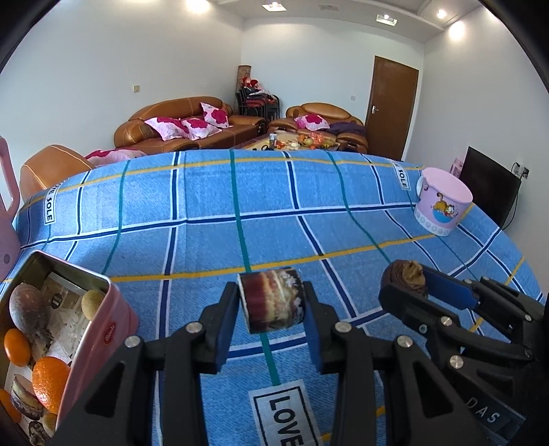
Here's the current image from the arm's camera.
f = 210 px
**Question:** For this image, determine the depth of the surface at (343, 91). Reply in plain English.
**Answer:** It's about 119.5 inches away.

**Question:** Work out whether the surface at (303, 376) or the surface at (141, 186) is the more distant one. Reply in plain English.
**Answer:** The surface at (141, 186), I'd say.

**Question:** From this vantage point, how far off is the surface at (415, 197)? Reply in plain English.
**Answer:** 13.0 inches from the camera.

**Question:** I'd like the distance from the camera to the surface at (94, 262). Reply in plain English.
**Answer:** About 6.9 inches.

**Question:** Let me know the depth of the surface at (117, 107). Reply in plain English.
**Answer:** That's 60.8 inches.

